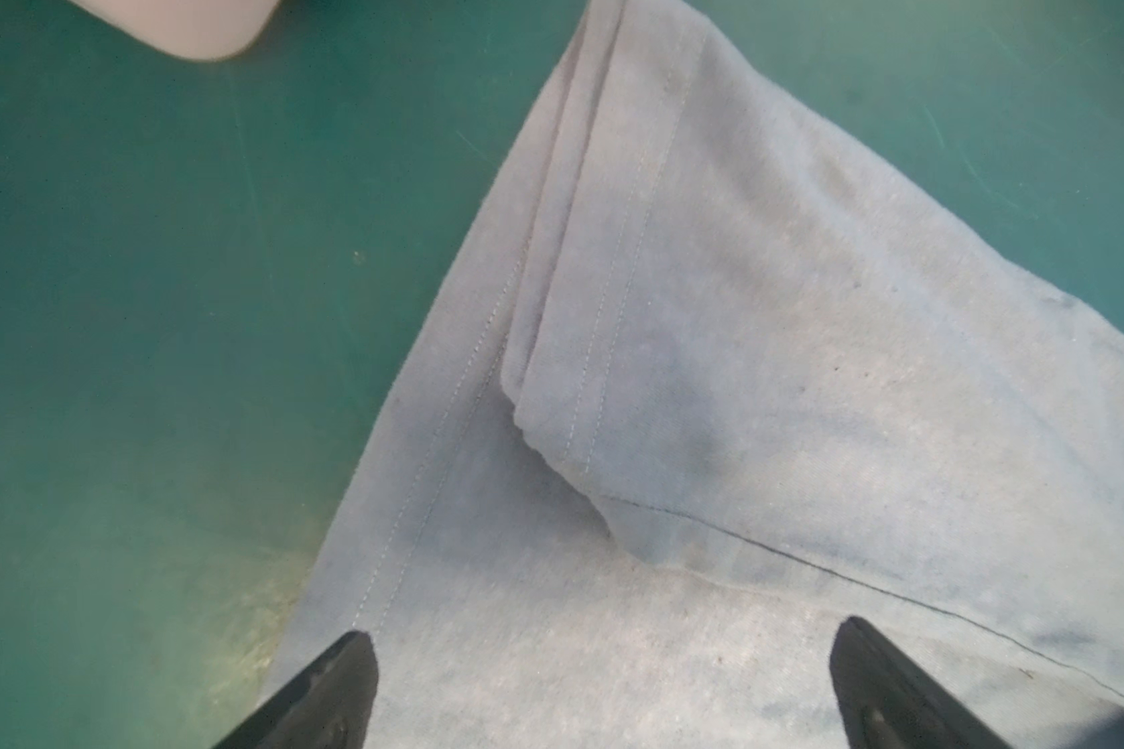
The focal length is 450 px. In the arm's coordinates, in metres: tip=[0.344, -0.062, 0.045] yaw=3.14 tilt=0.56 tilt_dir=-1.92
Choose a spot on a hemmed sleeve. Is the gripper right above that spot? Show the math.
Hemmed sleeve: pixel (589, 260)
Where the gripper would land: (569, 562)
Offset right in the picture ≈ 0.005 m
Offset up in the picture ≈ 0.081 m
Picture right, in the arm's axes = (cos(yaw), sin(yaw)) = (cos(3.14), sin(3.14)) = (-1.000, 0.002)
Picture up, in the arm's axes = (-sin(yaw), cos(yaw)) = (-0.002, -1.000)
Move = offset right · picture right + offset up · picture up = 0.005 · (-1.000, 0.002) + 0.081 · (-0.002, -1.000) = (-0.005, -0.081) m
Goal = tip + move = (0.344, -0.062) + (-0.005, -0.081) = (0.339, -0.143) m
Distance to move = √((-0.005)² + (-0.081)²) = 0.081 m
Lined up (within 0.02 m)? 0.081 ≥ 0.02, so no
